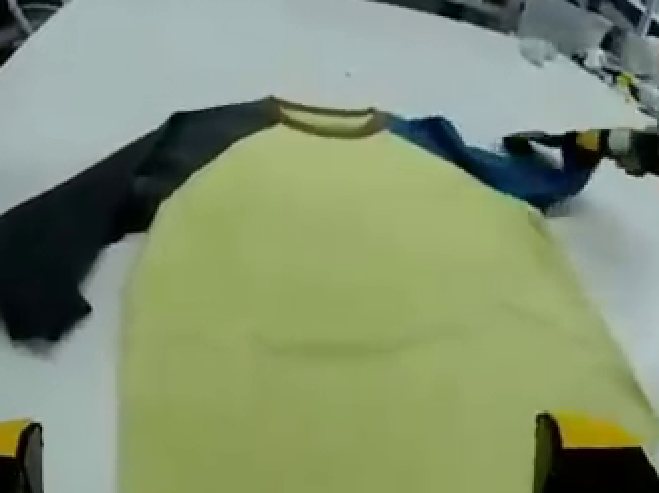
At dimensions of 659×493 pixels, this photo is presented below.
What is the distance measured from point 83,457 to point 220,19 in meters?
0.710

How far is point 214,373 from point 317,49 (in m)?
0.548

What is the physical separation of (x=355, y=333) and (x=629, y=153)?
0.355 m

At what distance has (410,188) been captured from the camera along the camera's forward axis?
377 millimetres

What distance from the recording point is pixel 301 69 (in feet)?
1.763

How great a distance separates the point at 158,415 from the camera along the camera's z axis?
7.44 inches

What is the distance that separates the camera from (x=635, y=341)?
30.9 cm

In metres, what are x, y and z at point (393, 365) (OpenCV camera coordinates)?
(0.039, 0.069, 0.243)

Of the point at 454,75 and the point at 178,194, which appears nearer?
the point at 178,194

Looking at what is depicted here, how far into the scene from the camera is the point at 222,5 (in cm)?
73.4

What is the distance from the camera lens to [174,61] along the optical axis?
1.598 ft

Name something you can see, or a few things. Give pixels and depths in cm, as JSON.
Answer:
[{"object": "shirt", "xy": [351, 335], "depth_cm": 25.1}, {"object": "desk", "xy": [230, 43], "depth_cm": 56.6}]

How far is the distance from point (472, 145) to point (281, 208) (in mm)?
276

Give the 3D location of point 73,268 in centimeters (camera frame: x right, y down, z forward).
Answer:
(-15.2, 1.4, 22.3)

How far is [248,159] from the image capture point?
13.88 inches

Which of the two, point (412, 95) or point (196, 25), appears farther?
point (196, 25)

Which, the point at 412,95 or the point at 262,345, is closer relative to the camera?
the point at 262,345

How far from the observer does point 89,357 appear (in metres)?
0.201
